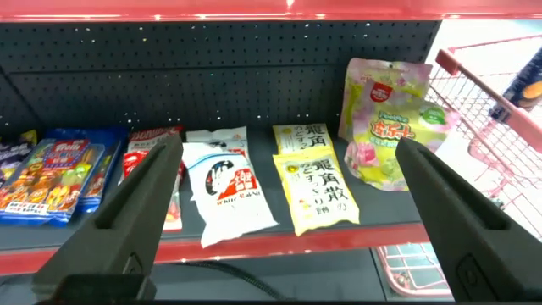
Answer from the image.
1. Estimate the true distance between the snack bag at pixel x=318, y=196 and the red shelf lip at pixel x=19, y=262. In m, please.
0.536 m
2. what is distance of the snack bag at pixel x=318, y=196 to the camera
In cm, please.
Somewhere near 52.6 cm.
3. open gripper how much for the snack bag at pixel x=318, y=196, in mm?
Close to 117 mm.
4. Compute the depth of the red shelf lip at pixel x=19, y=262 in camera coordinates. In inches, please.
I'd estimate 19.1 in.
